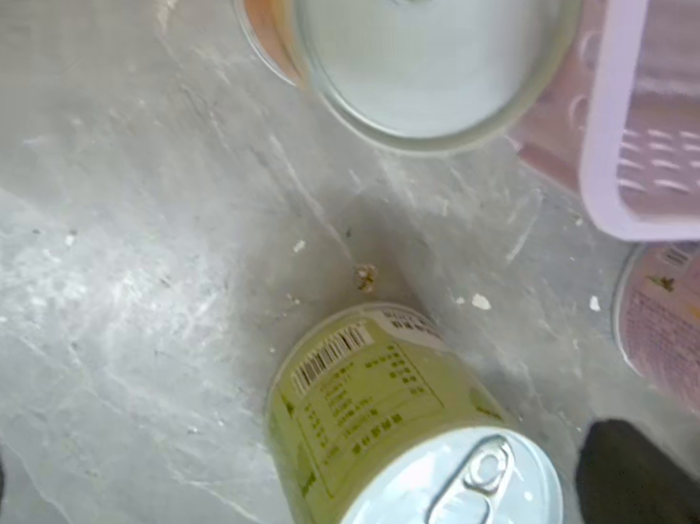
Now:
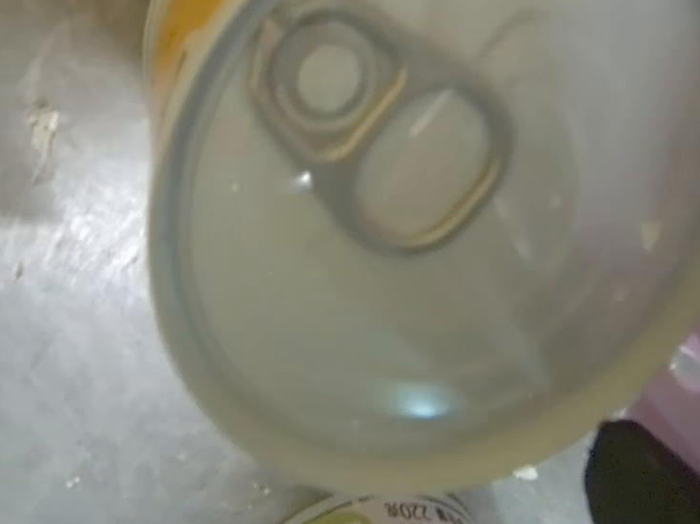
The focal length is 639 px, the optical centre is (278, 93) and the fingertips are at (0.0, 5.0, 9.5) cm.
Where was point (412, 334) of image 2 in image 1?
[410, 49]
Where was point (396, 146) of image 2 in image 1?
out of view
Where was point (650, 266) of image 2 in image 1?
[535, 22]
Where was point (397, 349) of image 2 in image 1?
[402, 58]
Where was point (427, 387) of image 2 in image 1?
[419, 87]
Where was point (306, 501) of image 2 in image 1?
[325, 312]
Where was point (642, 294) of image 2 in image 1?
[531, 39]
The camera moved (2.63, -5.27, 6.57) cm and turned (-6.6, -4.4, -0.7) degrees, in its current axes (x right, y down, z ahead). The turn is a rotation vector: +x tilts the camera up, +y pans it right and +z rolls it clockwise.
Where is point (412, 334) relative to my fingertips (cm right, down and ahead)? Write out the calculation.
In image 1: (410, 49)
Lens distortion: small
Without the rotation = (410, 49) rotated by (6.6, 4.4, 0.7) degrees = (466, -26)
Parallax in y = -26 − 334 = -360 px
Pixels from centre = -26 − 93 = -119 px
Depth = (focal length × move down − pixels from centre × move ahead) ÷ parallax = (639 × (-5.27) − (-119) × 6.57) ÷ (-360) = (-3367.53 − (-781.83)) ÷ (-360) = -2585.7 ÷ (-360) = 7.2 cm
Right of the camera ≈ 1.5 cm
Down from the camera ≈ 2.5 cm
From the fingertips = (right, down, depth) − fingertips = (1.5, 2.5, 7.2) − (0.0, 5.0, 9.5) = (1.5, -2.5, -2.3) cm
Between the fingers? no
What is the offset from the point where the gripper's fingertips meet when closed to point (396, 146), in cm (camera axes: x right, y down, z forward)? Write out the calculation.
In image 1: out of view, so can't triangulate
Estimated depth ≈ 7.1 cm
Right of the camera = (x − centre x) × depth ÷ focal length = (396 − 278) × 7.1 ÷ 639 = 1.3 cm
Down from the camera = (y − centre y) × depth ÷ focal length = (146 − 93) × 7.1 ÷ 639 = 0.6 cm
From the fingertips = (right, down, depth) − fingertips = (1.3, 0.6, 7.1) − (0.0, 5.0, 9.5) = (1.3, -4.4, -2.4) cm
Between the fingers? no
